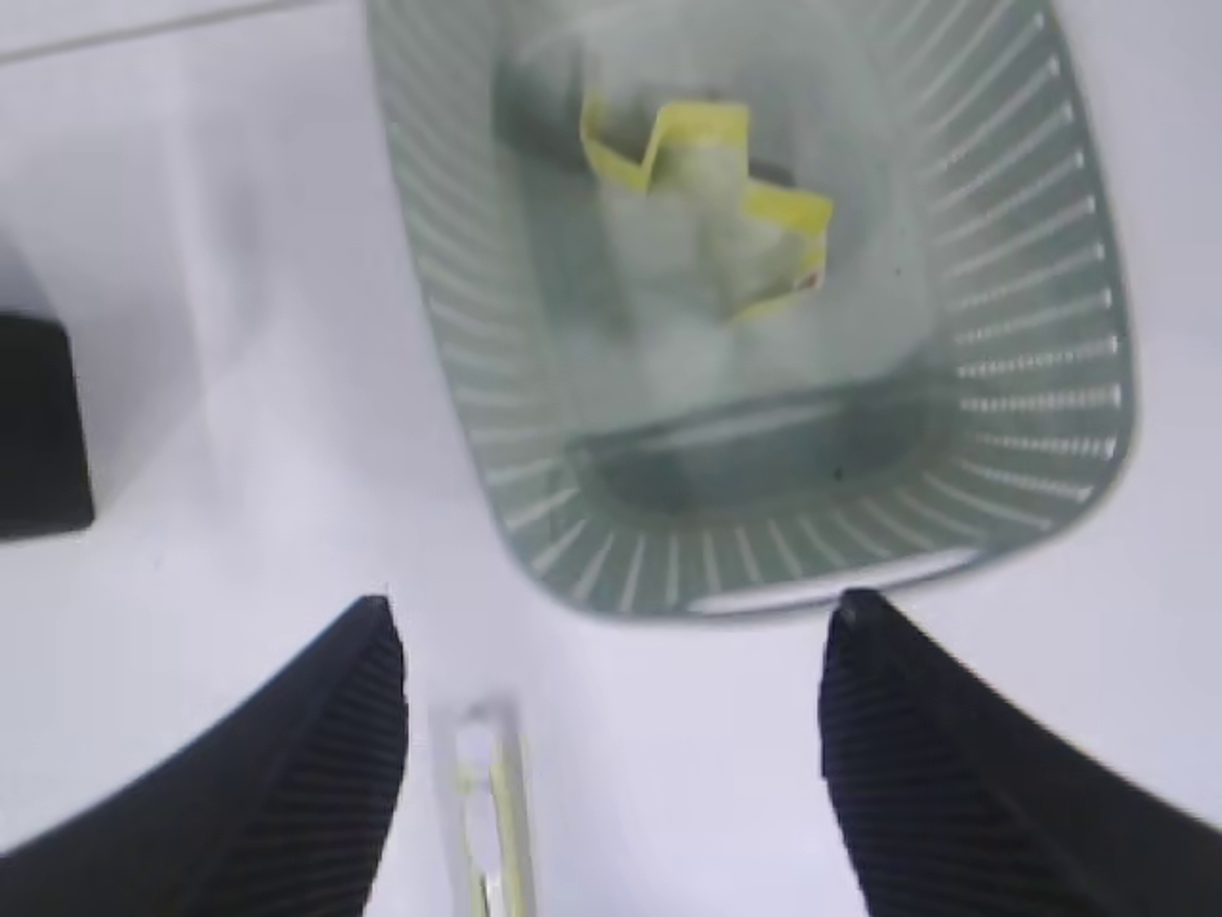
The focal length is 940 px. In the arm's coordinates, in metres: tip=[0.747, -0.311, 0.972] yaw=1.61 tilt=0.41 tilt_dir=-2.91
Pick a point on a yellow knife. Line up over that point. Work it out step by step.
Yellow knife: pixel (487, 812)
Spot straight below the gripper: (641, 488)
Offset right in the picture ≈ -0.049 m
Offset up in the picture ≈ -0.101 m
Picture right, in the arm's axes = (cos(yaw), sin(yaw)) = (cos(1.61), sin(1.61)) = (-0.039, 0.999)
Picture up, in the arm's axes = (-sin(yaw), cos(yaw)) = (-0.999, -0.039)
Move = offset right × picture right + offset up × picture up = -0.049 × (-0.039, 0.999) + (-0.101) × (-0.999, -0.039) = (0.103, -0.045) m
Target = tip + move = (0.747, -0.311) + (0.103, -0.045) = (0.850, -0.356) m
Distance to move = √(0.103² + (-0.045)²) = 0.112 m
Lined up to begin with (within 0.02 m)? 0.112 ≥ 0.02, so no
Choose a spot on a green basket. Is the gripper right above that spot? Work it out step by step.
Green basket: pixel (480, 383)
Spot straight below the gripper: (641, 488)
Offset right in the picture ≈ -0.046 m
Offset up in the picture ≈ 0.034 m
Picture right, in the arm's axes = (cos(yaw), sin(yaw)) = (cos(1.61), sin(1.61)) = (-0.039, 0.999)
Picture up, in the arm's axes = (-sin(yaw), cos(yaw)) = (-0.999, -0.039)
Move = offset right × picture right + offset up × picture up = -0.046 × (-0.039, 0.999) + 0.034 × (-0.999, -0.039) = (-0.032, -0.047) m
Target = tip + move = (0.747, -0.311) + (-0.032, -0.047) = (0.715, -0.358) m
Distance to move = √((-0.032)² + (-0.047)²) = 0.057 m
Lined up (within 0.02 m)? 0.057 ≥ 0.02, so no
